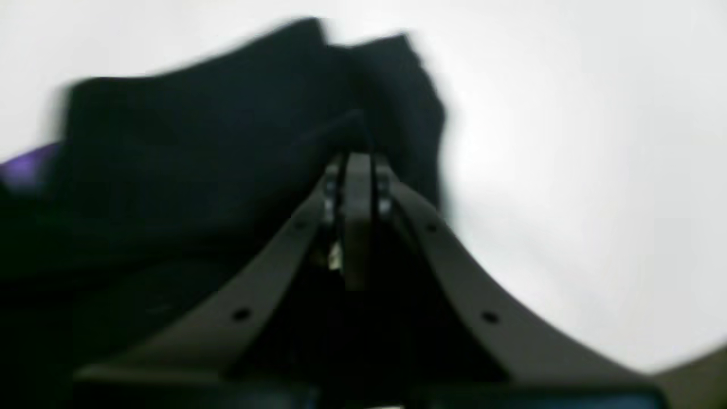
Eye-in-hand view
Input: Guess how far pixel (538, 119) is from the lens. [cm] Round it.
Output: Approximately 19 cm
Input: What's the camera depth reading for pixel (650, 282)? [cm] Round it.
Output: Approximately 20 cm
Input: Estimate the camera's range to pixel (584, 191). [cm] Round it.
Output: Approximately 20 cm
